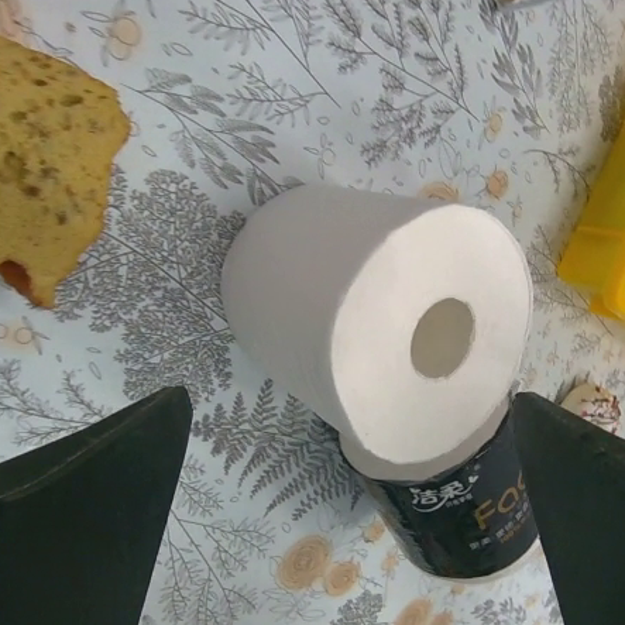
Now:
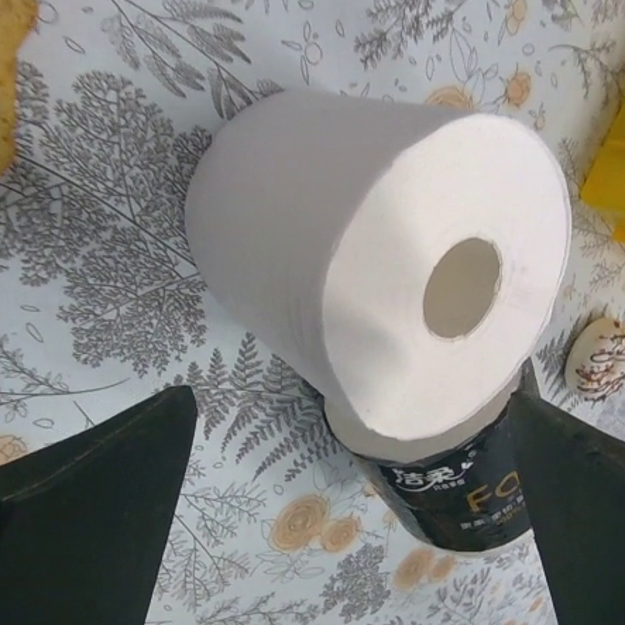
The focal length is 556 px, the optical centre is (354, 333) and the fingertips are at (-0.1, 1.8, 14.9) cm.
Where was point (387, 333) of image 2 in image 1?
[382, 372]
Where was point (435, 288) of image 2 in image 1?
[420, 337]
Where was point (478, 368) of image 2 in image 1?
[460, 406]
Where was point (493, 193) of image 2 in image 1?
[465, 265]
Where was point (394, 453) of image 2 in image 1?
[404, 474]
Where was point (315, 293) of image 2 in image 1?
[325, 336]
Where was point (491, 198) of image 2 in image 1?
[464, 268]
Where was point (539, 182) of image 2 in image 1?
[503, 258]
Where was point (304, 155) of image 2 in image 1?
[319, 234]
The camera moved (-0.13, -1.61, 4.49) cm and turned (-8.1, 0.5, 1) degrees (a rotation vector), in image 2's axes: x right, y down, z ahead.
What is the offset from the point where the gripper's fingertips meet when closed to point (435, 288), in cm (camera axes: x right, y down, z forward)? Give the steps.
Same point in image 1: (420, 337)
Lens distortion: small
Without the rotation = (420, 337) rotated by (8.1, -0.5, -1) degrees = (415, 257)
Shift in y = 257 - 288 = -31 px
Pixels from centre = 257 - 333 = -76 px
Depth = (focal length × move down - pixels from centre × move ahead) / shift = (556 × (-1.61) - (-76) × 4.49) / (-31) = (-895.16 - (-341.24)) / (-31) = -553.92 / (-31) = 17.9 cm
Right of the camera = (x - centre x) × depth / focal length = (435 - 354) × 17.9 / 556 = 2.6 cm
Down from the camera = (y - centre y) × depth / focal length = (288 - 333) × 17.9 / 556 = -1.4 cm
Offset = (right, down, depth) - fingertips = (2.6, -1.4, 17.9) - (-0.1, 1.8, 14.9) = (2.7, -3.2, 3.0) cm
Between the fingers? no
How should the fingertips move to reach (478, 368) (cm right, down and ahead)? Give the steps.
Same point in image 1: (460, 406)
Lens distortion: small
Without the rotation = (460, 406) rotated by (8.1, -0.5, -1) degrees = (455, 325)
Shift in y = 325 - 368 = -43 px
Pixels from centre = 325 - 333 = -8 px
Depth = (focal length × move down - pixels from centre × move ahead) / shift = (556 × (-1.61) - (-8) × 4.49) / (-43) = (-895.16 - (-35.92)) / (-43) = -859.24 / (-43) = 20.0 cm
Right of the camera = (x - centre x) × depth / focal length = (478 - 354) × 20.0 / 556 = 4.5 cm
Down from the camera = (y - centre y) × depth / focal length = (368 - 333) × 20.0 / 556 = 1.3 cm
Offset = (right, down, depth) - fingertips = (4.5, 1.3, 20.0) - (-0.1, 1.8, 14.9) = (4.6, -0.5, 5.1) cm
Between the fingers? no
